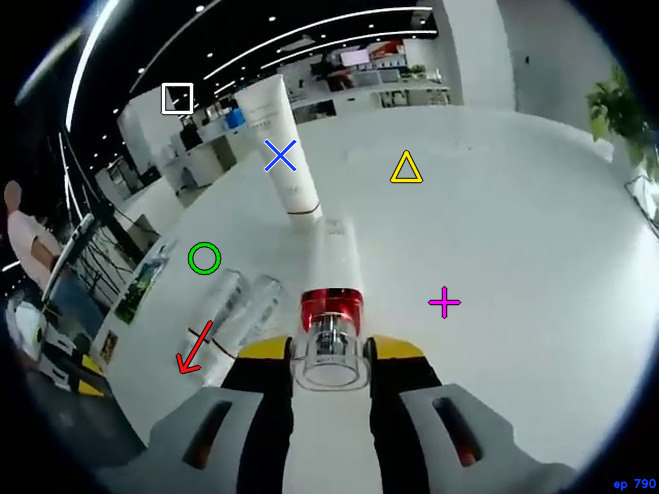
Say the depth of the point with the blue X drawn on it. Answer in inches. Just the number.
8.0
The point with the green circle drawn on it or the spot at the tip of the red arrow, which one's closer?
spot at the tip of the red arrow
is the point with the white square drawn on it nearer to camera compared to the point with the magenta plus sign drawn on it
no
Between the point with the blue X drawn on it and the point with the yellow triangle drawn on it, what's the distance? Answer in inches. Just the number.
9.2
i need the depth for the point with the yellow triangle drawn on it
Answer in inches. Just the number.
13.5
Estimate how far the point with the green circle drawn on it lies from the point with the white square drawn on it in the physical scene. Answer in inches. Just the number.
237.1
